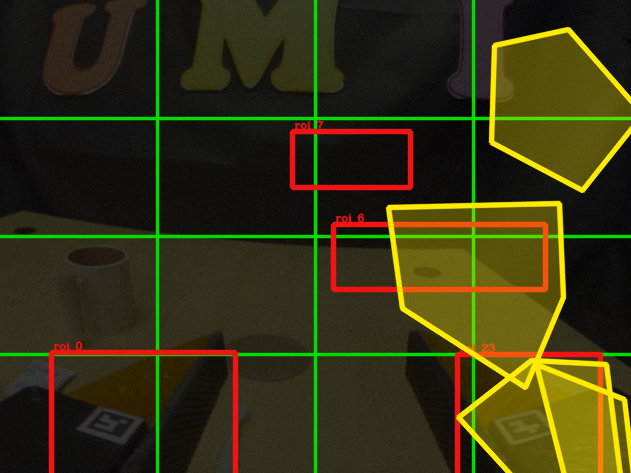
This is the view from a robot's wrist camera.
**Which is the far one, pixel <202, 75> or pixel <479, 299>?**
From the camera's viewpoint, the farther of pixel <202, 75> and pixel <479, 299> is pixel <202, 75>.

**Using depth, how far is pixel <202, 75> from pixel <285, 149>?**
The distance separating pixel <202, 75> and pixel <285, 149> is roughly 272 millimeters.

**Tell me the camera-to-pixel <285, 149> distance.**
Measured from the camera, pixel <285, 149> is 714 millimeters away.

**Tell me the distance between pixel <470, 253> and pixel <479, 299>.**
Between pixel <470, 253> and pixel <479, 299>, the distance is 262 millimeters.

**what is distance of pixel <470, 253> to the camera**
Seen from the camera, pixel <470, 253> lies at a depth of 763 millimeters.

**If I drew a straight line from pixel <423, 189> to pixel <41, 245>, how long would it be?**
A straight line from pixel <423, 189> to pixel <41, 245> would be 802 millimeters long.

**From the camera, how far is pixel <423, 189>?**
Measured from the camera, pixel <423, 189> is 721 millimeters away.

